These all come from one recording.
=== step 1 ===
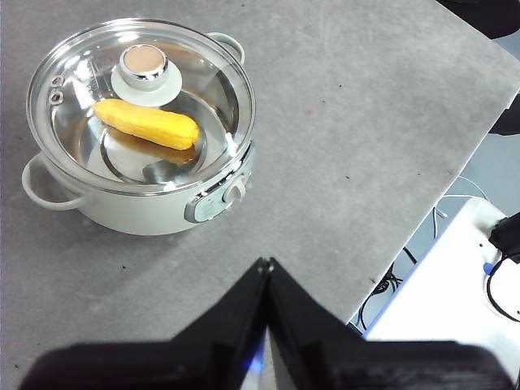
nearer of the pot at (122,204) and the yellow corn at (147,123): the pot
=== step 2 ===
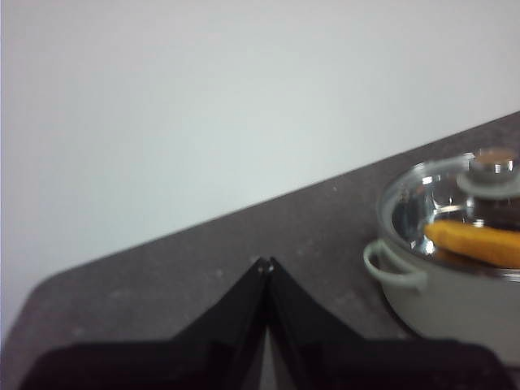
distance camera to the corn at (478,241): 44 cm
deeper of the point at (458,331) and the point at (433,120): the point at (433,120)
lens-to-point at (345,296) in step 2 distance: 53 cm
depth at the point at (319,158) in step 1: 59 cm
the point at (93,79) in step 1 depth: 45 cm
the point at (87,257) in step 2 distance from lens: 79 cm
